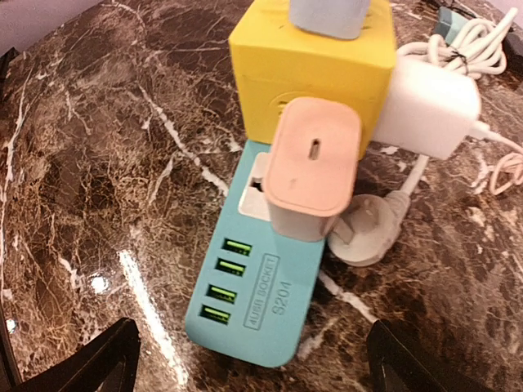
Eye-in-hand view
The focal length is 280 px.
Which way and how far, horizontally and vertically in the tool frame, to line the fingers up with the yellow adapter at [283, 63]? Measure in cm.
Right: 1.0 cm / up: 9.0 cm

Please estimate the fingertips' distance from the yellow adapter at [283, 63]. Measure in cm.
Approximately 9.8 cm

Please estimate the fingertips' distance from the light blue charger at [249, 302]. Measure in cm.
Approximately 1.9 cm

